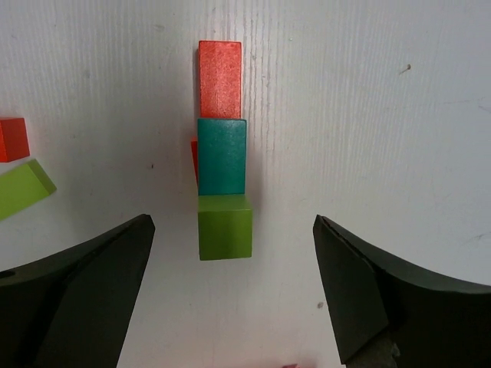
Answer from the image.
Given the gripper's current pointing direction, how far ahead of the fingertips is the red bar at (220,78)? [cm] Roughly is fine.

8 centimetres

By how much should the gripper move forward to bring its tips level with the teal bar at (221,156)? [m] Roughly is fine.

0.03 metres

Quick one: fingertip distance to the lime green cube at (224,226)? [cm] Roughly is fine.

1 centimetre

